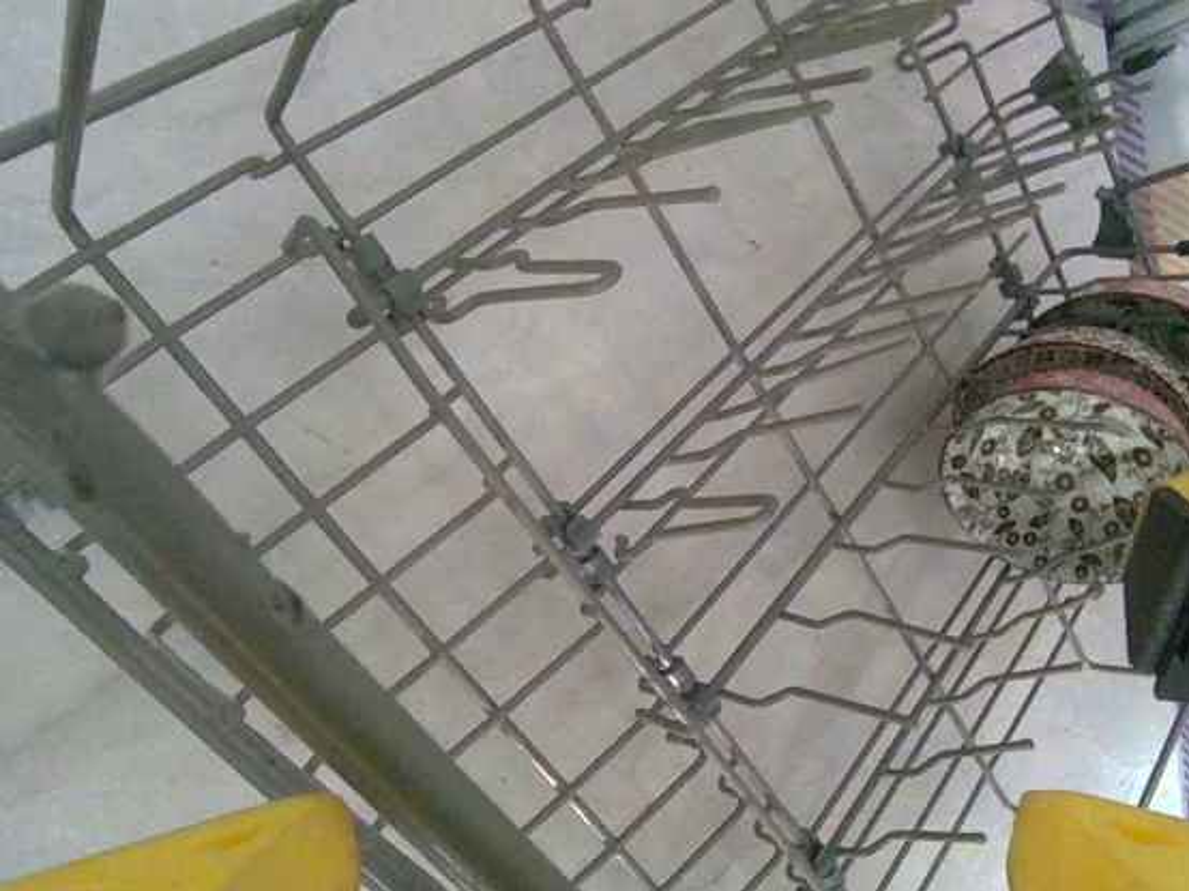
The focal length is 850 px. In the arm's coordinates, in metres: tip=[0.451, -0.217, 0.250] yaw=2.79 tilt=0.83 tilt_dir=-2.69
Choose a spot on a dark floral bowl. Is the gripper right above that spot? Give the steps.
Dark floral bowl: at (1052, 473)
Where the gripper would land: (259, 685)
Offset right in the image ≈ 0.313 m
Offset up in the image ≈ 0.085 m
Image right, in the arm's axes = (cos(yaw), sin(yaw)) = (cos(2.79), sin(2.79)) = (-0.939, 0.344)
Image up, in the arm's axes = (-sin(yaw), cos(yaw)) = (-0.344, -0.939)
Move = offset right × image right + offset up × image up = 0.313 × (-0.939, 0.344) + 0.085 × (-0.344, -0.939) = (-0.323, 0.028) m
Target = tip + move = (0.451, -0.217) + (-0.323, 0.028) = (0.128, -0.189) m
Length of the move = √((-0.323)² + 0.028²) = 0.324 m
Lined up (within 0.02 m)? 0.324 ≥ 0.02, so no
